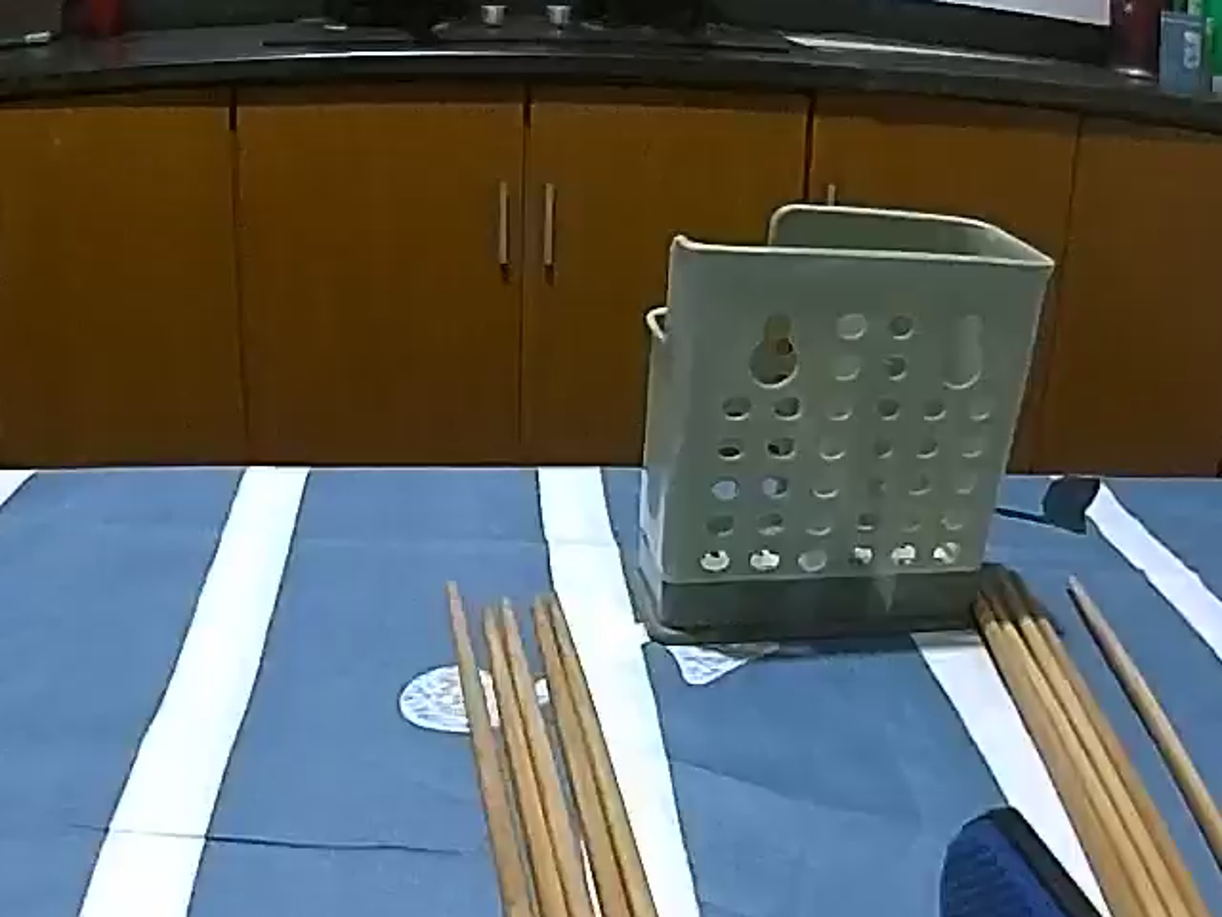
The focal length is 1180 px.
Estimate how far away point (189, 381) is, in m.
1.604
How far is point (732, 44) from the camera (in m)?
1.533
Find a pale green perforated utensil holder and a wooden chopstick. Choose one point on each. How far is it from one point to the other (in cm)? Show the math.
Pale green perforated utensil holder: pixel (835, 367), depth ≈ 37.1 cm
Wooden chopstick: pixel (474, 696), depth ≈ 37.4 cm
Difference across the image ≈ 15.9 cm
Depth difference = 37.4 − 37.1 = 0.3 cm
Total distance = √(difference across the image² + depth difference²) = √(15.9² + 0.3²) = 15.9 cm
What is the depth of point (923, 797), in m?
0.327
